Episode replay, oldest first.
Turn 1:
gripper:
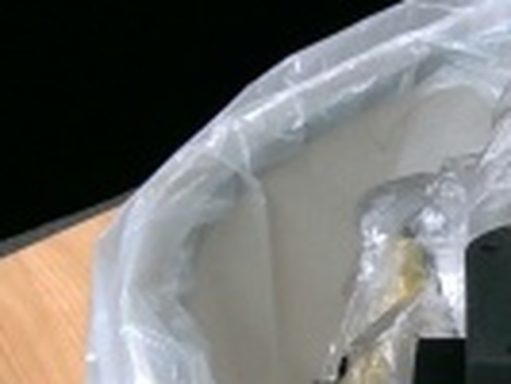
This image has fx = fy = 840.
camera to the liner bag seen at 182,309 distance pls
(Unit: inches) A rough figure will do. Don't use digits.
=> seven inches
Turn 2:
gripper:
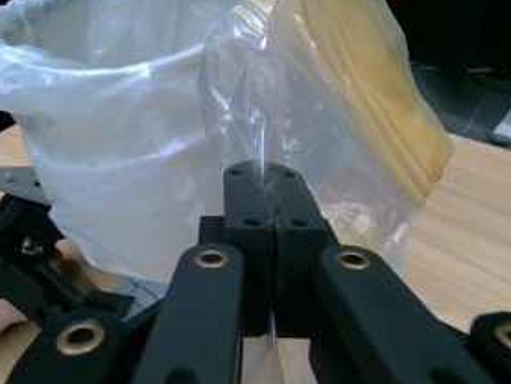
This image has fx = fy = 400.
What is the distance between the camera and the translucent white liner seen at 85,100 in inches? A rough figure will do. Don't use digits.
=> six inches
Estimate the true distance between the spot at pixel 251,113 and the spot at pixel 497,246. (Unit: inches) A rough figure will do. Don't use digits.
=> thirteen inches
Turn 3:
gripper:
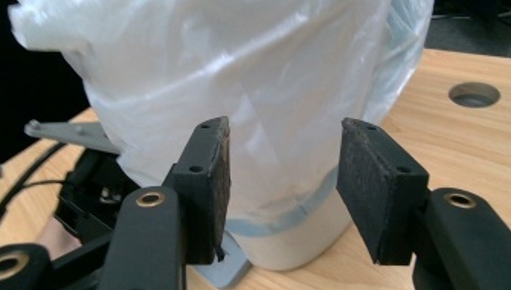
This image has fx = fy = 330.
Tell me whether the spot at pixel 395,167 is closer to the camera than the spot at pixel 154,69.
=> yes
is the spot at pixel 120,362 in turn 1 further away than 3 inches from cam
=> yes
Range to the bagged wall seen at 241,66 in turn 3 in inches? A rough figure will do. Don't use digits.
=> five inches
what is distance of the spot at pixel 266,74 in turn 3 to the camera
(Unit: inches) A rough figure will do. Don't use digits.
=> six inches
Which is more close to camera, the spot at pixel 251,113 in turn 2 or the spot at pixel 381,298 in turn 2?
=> the spot at pixel 381,298 in turn 2
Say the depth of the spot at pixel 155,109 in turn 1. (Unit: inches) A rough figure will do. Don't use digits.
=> forty-four inches
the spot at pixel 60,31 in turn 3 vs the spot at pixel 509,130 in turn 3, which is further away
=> the spot at pixel 509,130 in turn 3
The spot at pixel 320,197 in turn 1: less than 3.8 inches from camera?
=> no
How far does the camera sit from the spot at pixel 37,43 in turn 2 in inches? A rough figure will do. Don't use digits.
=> ten inches
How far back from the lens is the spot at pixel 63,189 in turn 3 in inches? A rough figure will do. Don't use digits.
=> ten inches
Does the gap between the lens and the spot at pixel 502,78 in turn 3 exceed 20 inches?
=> no
